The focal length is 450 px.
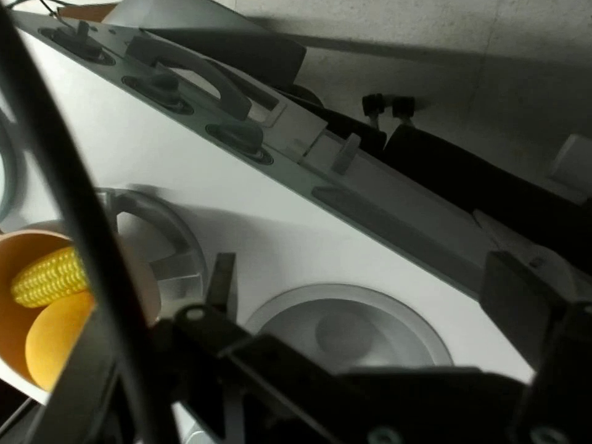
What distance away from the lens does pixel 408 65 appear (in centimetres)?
109.6

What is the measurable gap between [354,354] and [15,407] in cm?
128.1

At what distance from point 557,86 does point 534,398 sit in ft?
3.856

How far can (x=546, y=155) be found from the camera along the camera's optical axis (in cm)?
110.7

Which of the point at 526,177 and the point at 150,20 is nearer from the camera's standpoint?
the point at 150,20

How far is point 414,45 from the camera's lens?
1082 mm

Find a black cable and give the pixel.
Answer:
(35,123)

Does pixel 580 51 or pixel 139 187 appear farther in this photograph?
pixel 580 51

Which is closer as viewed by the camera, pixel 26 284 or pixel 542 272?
pixel 26 284

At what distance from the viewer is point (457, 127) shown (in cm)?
112.1

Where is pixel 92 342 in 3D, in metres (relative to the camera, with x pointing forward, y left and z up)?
(0.101, 0.046, -0.027)

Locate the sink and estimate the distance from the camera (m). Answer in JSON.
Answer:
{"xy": [349, 336], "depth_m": 0.359}

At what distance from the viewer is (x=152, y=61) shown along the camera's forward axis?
0.406 m

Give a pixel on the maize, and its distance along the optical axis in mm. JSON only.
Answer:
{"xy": [47, 277], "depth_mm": 285}

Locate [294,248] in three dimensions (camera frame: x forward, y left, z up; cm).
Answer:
(31.8, 0.1, -1.9)

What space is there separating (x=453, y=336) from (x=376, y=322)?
0.176 ft

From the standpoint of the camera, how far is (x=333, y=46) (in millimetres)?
1114

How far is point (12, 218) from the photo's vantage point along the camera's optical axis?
35.3 centimetres

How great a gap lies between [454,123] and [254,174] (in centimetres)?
93.9

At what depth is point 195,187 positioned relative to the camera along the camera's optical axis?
1.033ft
